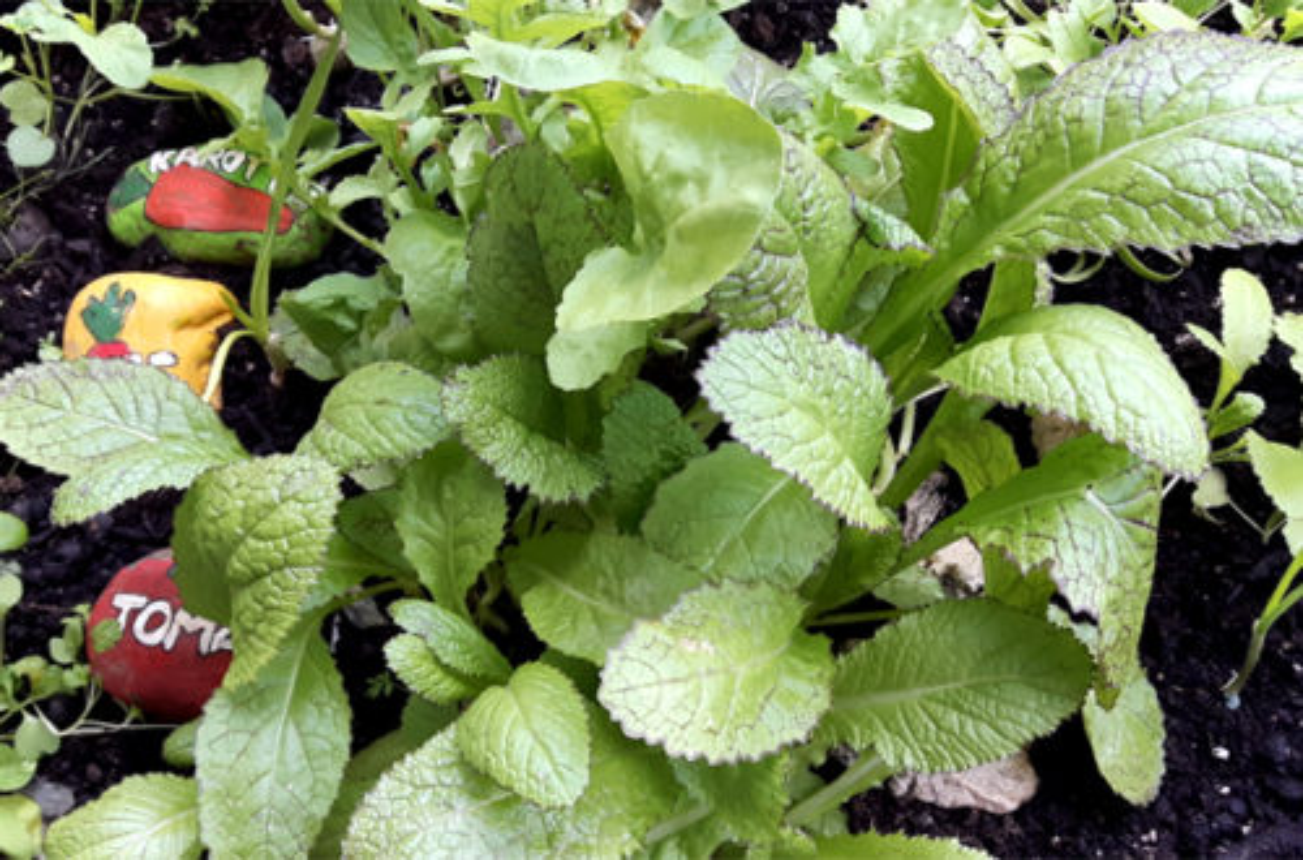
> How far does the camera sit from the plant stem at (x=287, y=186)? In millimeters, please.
741 millimeters.
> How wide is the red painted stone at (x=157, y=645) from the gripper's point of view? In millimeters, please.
63 millimeters.
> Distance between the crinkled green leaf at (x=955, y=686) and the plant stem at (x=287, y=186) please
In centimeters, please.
31.9 centimeters.
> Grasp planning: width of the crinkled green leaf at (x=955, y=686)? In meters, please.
0.057 meters.
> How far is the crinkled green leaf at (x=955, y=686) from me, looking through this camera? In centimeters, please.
66.1 centimeters.
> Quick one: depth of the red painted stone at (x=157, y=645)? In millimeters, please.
733 millimeters.
